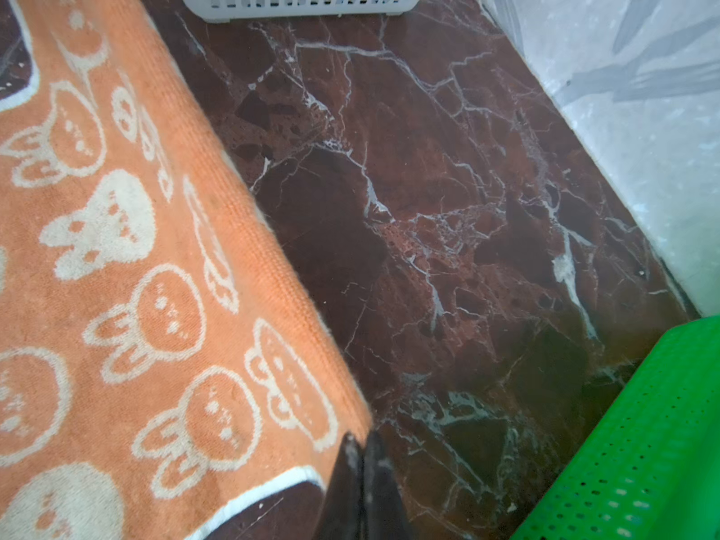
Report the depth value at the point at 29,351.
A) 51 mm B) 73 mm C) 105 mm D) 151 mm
D

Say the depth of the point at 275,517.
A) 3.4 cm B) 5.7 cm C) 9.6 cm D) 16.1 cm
D

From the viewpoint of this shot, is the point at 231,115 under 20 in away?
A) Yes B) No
A

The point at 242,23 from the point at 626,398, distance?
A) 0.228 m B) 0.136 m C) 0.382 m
C

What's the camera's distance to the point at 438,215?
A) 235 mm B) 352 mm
A

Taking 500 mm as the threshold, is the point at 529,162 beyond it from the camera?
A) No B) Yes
A

